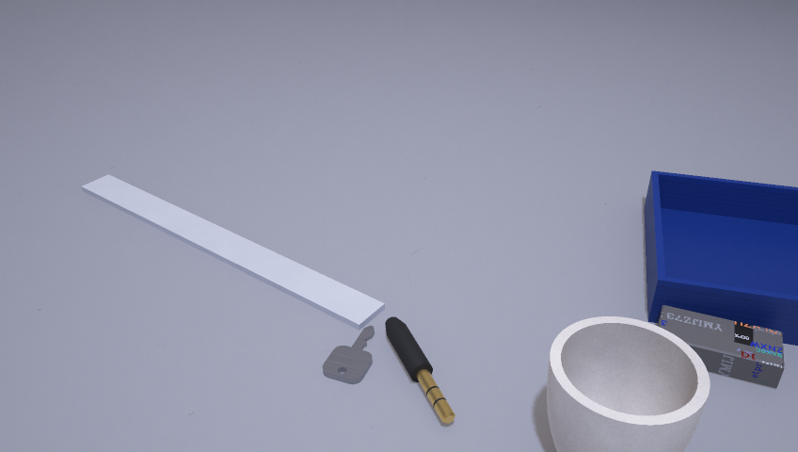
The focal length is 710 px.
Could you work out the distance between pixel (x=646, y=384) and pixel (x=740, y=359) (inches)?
2in

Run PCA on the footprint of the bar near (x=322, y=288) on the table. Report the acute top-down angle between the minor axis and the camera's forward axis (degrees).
37 degrees

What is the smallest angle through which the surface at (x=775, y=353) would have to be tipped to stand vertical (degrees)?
90 degrees

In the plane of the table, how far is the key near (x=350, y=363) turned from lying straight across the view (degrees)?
68 degrees

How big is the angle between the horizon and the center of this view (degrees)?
32 degrees

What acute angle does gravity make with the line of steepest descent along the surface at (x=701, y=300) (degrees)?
0 degrees

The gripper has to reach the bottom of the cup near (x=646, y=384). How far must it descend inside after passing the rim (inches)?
2in

